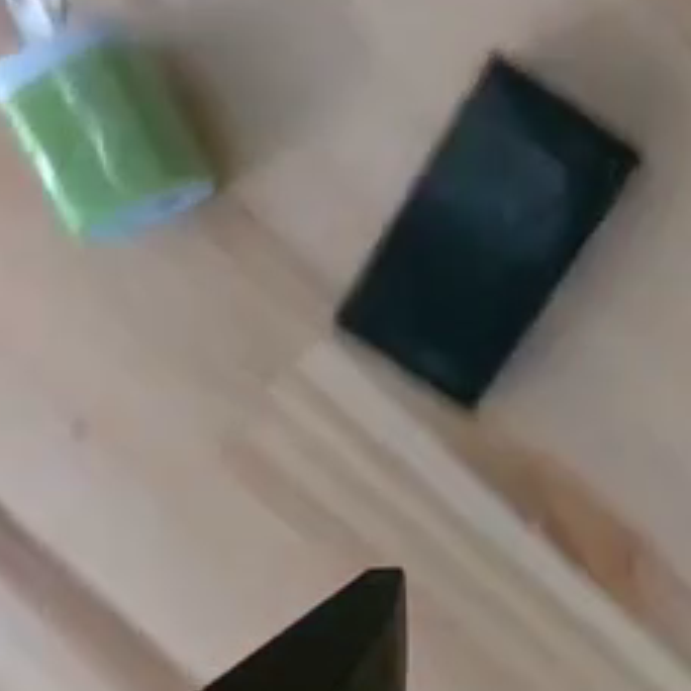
Is the black block near column 486, row 228's width under 0.7 inches? Reply YES or NO.

NO

How long is it, the black block near column 486, row 228? Tell me briefly.

That's around 2.3 inches.

How far is the black block near column 486, row 228 from where the picture was taken? Tell me briefly.

I'd estimate 7.4 inches.

